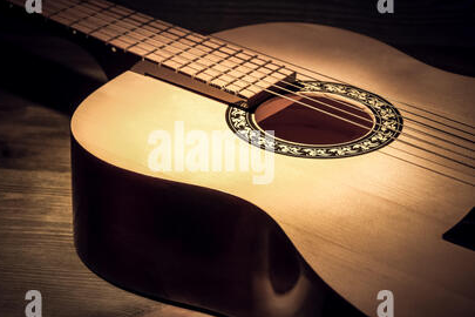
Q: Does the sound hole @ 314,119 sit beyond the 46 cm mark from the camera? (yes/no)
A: Yes
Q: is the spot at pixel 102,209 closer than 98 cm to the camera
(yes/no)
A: Yes
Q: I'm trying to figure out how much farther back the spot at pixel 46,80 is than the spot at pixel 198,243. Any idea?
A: 26.2 cm
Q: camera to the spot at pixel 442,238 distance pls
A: 56.9 cm
